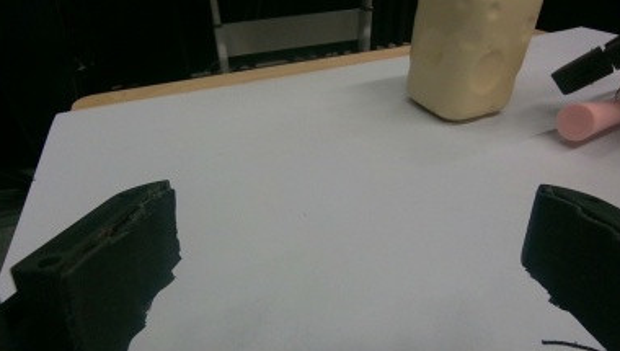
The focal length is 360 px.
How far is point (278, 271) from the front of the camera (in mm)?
201

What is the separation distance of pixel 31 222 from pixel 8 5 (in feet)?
4.200

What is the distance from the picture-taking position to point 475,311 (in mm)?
176

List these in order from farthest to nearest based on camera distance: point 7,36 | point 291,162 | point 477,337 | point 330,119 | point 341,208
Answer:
1. point 7,36
2. point 330,119
3. point 291,162
4. point 341,208
5. point 477,337

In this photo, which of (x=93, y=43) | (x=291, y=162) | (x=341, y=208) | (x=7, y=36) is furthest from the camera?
(x=93, y=43)

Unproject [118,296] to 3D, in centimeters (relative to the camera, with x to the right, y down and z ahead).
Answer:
(-3.6, 2.3, 6.7)

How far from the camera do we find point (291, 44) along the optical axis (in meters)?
1.800

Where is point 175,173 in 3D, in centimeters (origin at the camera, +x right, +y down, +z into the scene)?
(-10.6, -0.1, 28.0)

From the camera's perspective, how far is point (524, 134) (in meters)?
0.318

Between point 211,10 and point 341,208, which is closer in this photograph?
point 341,208

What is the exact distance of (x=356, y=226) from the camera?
0.228m

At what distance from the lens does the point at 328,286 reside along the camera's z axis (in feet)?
0.629

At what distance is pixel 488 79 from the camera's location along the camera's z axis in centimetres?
31.2

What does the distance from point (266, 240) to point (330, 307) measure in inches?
2.41

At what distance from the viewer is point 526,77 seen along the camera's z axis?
431 mm

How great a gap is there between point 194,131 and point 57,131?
5.30 inches

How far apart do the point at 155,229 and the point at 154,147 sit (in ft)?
0.845

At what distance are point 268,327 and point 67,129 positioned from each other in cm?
29.8

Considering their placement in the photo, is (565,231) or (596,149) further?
(596,149)

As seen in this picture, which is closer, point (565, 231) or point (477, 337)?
point (565, 231)

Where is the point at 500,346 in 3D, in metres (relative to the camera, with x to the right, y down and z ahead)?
(0.089, 0.080, 0.161)

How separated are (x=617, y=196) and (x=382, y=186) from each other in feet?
0.546

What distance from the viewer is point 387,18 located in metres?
2.263
